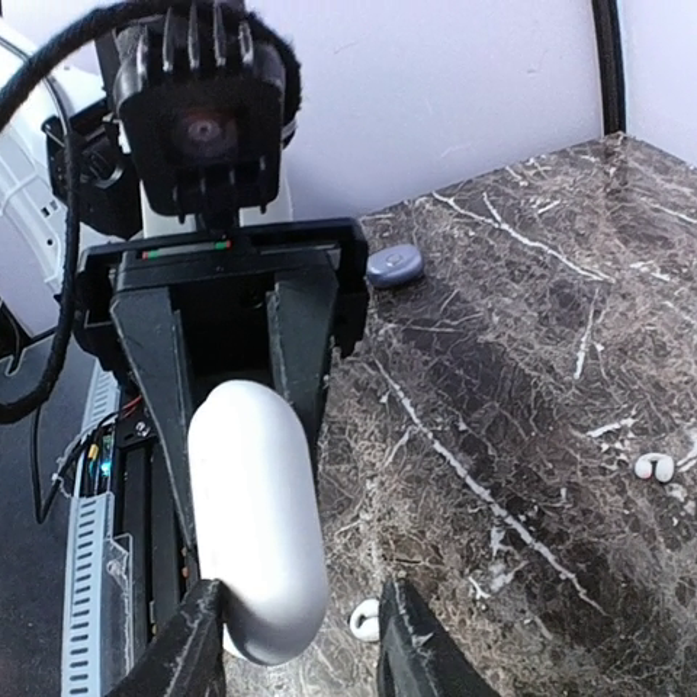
Prompt: 7 cm wide hole, the white charging case pass or not
Return JSON.
Response: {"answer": true}

Prompt: Please compare the white charging case and the counter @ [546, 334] and say which is nearer to the camera. Return JSON.
Response: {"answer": "white charging case"}

Prompt: Distance from the counter to the white charging case @ [257, 508], in cm? Return JSON.
Response: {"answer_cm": 36.3}

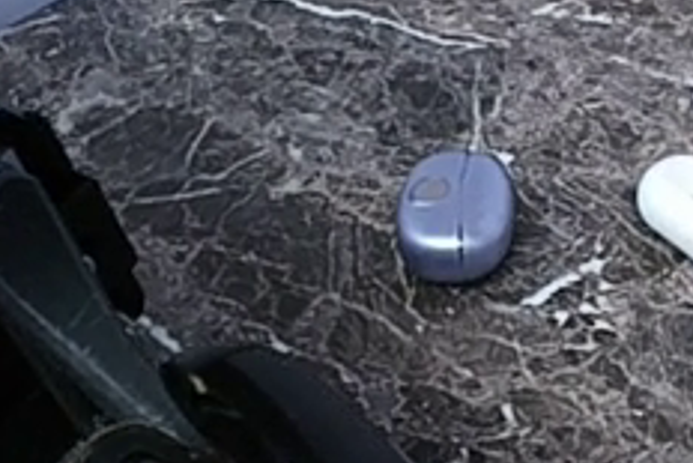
Prompt: 2.9 cm wide hole, the closed purple case pass or not
Return JSON.
Response: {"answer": false}

